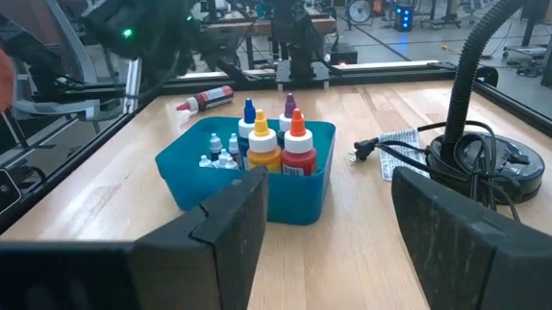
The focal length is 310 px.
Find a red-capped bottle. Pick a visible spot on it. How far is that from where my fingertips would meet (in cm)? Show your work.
Where the fingertips would meet: at (332, 191), depth ≈ 10.9 cm
Red-capped bottle: at (298, 155), depth ≈ 29.8 cm
Ahead = object depth - fingertip depth = 29.8 - 10.9 = 18.9 cm
Right of the fingertips ≈ -1.4 cm
Down from the fingertips ≈ -0.3 cm
Distance = sqrt(ahead^2 + right^2 + down^2) = sqrt(18.9^2 + (-1.4)^2 + (-0.3)^2) = 19.0 cm
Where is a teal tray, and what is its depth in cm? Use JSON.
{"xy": [196, 181], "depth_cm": 30.9}
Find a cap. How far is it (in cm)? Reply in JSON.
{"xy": [263, 136], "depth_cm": 29.6}
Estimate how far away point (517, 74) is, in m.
3.489
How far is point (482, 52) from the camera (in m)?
0.339
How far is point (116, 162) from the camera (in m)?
0.463
